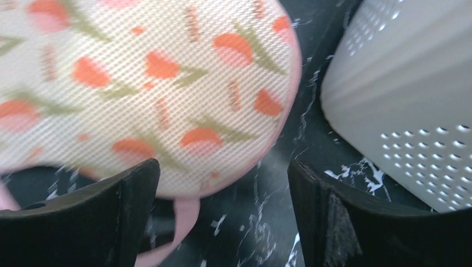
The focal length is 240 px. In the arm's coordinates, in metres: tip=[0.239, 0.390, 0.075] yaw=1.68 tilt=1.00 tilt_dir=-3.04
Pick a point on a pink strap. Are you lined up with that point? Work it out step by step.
Pink strap: pixel (182, 208)
Spot straight below the gripper: (223, 164)
Error right in the picture: about -0.033 m
Error up in the picture: about -0.036 m
Picture right, in the arm's axes = (cos(yaw), sin(yaw)) = (cos(1.68), sin(1.68)) = (-0.109, 0.994)
Picture up, in the arm's axes = (-sin(yaw), cos(yaw)) = (-0.994, -0.109)
Move = error right * picture right + error up * picture up = -0.033 * (-0.109, 0.994) + (-0.036) * (-0.994, -0.109) = (0.039, -0.029) m
New position = tip + move = (0.239, 0.390) + (0.039, -0.029) = (0.278, 0.361) m
Length of the move = sqrt(0.039^2 + (-0.029)^2) = 0.049 m
Lined up (within 0.02 m)? 0.049 >= 0.02, so no
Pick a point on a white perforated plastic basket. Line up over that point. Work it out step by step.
White perforated plastic basket: pixel (397, 88)
Spot straight below the gripper: (223, 164)
Error right in the picture: about 0.087 m
Error up in the picture: about 0.036 m
Picture right, in the arm's axes = (cos(yaw), sin(yaw)) = (cos(1.68), sin(1.68)) = (-0.109, 0.994)
Picture up, in the arm's axes = (-sin(yaw), cos(yaw)) = (-0.994, -0.109)
Move = error right * picture right + error up * picture up = 0.087 * (-0.109, 0.994) + 0.036 * (-0.994, -0.109) = (-0.045, 0.083) m
New position = tip + move = (0.239, 0.390) + (-0.045, 0.083) = (0.194, 0.473) m
Length of the move = sqrt((-0.045)^2 + 0.083^2) = 0.094 m
Already lined up (within 0.02 m)? 0.094 >= 0.02, so no
